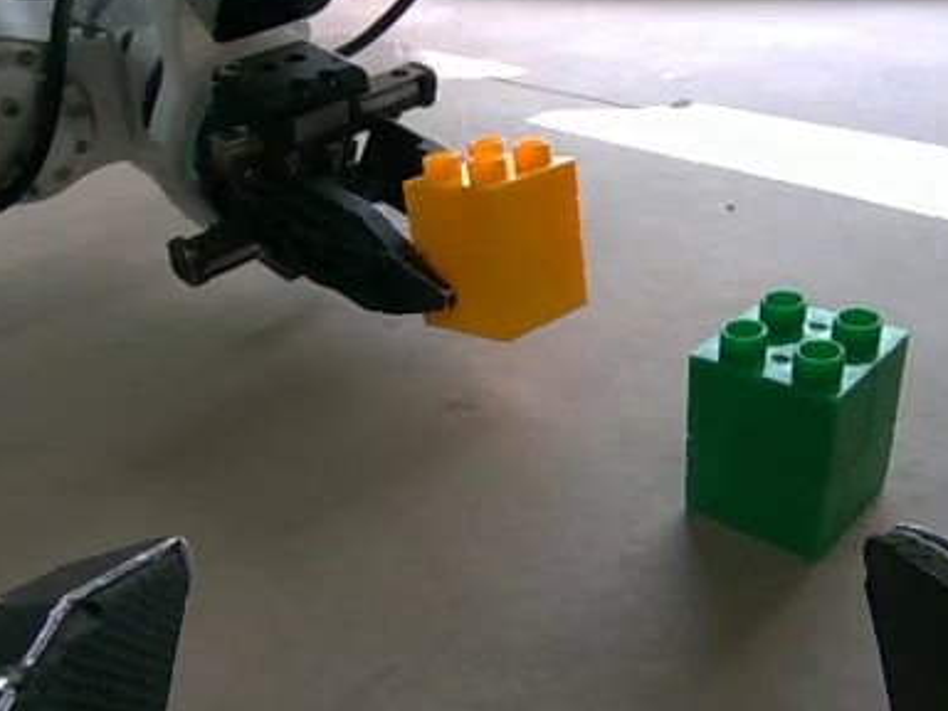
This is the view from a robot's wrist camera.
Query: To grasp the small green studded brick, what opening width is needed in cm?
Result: 4.5 centimetres
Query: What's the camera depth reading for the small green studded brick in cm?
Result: 18.5 centimetres
